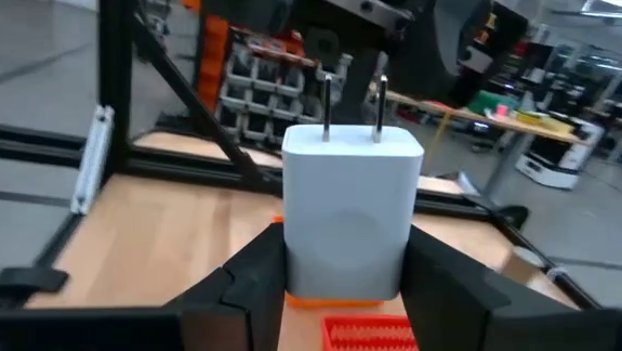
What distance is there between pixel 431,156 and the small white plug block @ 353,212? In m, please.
3.86 m
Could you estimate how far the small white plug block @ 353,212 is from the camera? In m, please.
0.09 m
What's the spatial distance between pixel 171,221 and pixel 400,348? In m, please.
0.32 m
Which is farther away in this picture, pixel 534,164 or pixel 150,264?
pixel 534,164
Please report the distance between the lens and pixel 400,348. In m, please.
0.36 m
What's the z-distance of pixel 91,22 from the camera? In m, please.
5.19 m
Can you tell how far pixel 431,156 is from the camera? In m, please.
3.73 m
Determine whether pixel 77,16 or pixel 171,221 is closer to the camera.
pixel 171,221
